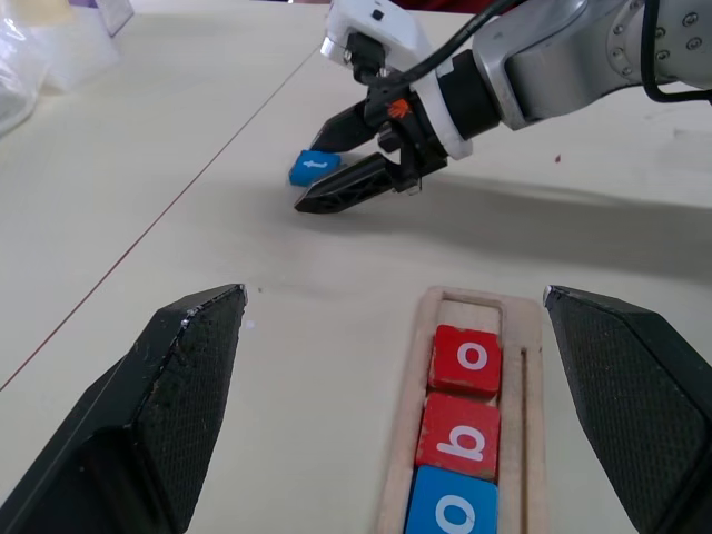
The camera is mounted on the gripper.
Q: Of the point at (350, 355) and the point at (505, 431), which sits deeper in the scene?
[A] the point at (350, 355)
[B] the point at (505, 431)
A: [A] the point at (350, 355)
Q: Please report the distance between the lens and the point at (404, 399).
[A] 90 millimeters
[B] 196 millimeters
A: [B] 196 millimeters
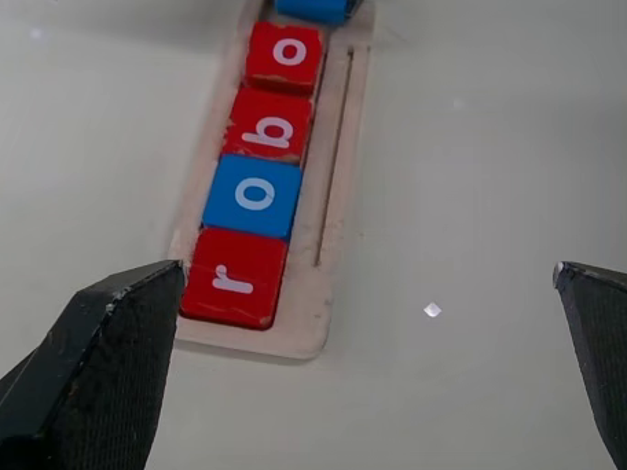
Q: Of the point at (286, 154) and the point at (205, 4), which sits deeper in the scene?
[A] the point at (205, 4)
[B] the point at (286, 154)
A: [A] the point at (205, 4)
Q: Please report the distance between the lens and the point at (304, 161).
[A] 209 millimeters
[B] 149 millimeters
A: [A] 209 millimeters
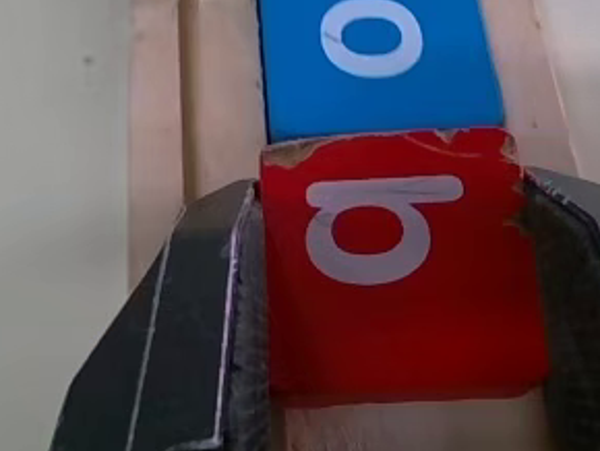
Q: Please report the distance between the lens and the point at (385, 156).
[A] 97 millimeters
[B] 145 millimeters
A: [A] 97 millimeters
